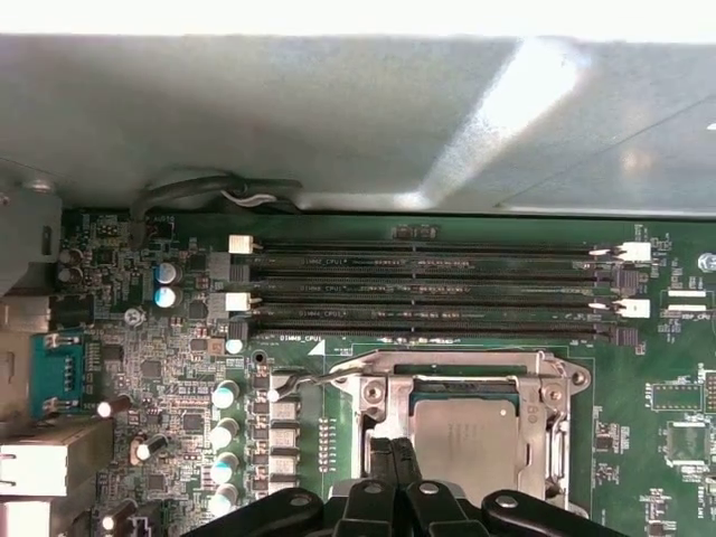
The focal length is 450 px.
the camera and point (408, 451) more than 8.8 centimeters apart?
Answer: yes
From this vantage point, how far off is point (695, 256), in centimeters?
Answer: around 17.5 centimeters
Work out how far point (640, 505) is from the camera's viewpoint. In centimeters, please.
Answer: around 17.5 centimeters
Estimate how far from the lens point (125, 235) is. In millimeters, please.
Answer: around 174 millimeters
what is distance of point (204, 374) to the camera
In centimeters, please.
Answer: around 17.4 centimeters
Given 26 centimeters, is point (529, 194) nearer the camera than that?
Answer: yes
